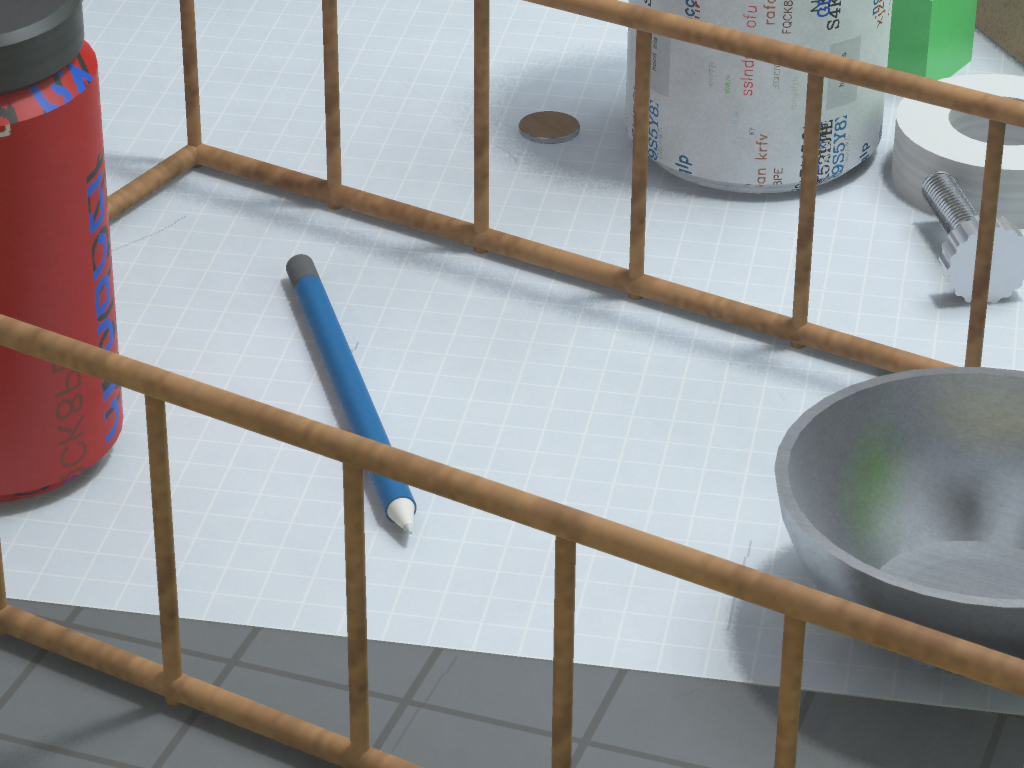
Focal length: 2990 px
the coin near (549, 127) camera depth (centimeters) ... 90.3
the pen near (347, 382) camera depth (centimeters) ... 76.6
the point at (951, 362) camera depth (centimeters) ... 79.1
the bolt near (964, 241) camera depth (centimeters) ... 80.6
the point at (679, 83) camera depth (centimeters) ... 85.6
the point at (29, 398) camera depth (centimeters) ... 71.3
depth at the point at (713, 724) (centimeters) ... 66.0
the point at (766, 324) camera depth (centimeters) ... 79.7
